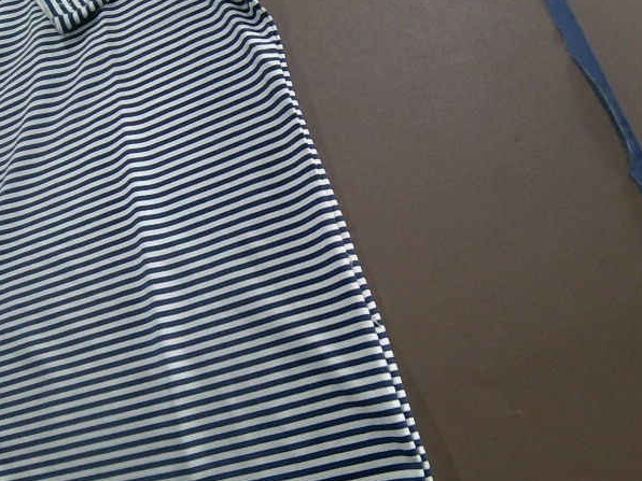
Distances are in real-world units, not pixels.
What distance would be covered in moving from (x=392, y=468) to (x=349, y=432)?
0.99 inches

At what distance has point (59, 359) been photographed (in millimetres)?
289

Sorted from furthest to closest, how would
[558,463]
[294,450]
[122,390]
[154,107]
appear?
1. [154,107]
2. [122,390]
3. [294,450]
4. [558,463]

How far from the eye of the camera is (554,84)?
24.2 centimetres

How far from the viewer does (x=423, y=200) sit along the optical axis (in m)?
0.25

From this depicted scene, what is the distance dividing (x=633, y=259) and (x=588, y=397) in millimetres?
64

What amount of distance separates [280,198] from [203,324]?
0.261 feet

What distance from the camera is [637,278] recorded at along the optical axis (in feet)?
0.71

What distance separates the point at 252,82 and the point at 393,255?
0.13 metres

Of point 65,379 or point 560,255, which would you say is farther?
point 65,379

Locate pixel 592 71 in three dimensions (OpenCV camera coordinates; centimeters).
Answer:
(13.1, -8.1, 23.8)

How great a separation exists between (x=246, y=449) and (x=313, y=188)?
13.7 centimetres

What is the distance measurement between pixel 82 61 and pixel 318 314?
229mm

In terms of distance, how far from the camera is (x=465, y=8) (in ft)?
0.86

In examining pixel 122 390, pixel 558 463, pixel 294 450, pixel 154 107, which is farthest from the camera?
pixel 154 107

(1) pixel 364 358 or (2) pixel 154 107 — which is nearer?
(1) pixel 364 358

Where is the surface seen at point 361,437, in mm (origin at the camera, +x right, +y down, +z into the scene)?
(19, 93, 233)

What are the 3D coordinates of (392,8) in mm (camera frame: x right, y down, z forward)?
(40, -128, 275)

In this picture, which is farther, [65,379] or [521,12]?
[65,379]

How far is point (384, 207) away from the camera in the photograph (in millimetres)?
255

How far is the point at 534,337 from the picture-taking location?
223 millimetres

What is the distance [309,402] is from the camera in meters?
0.24

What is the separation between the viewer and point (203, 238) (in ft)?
0.92
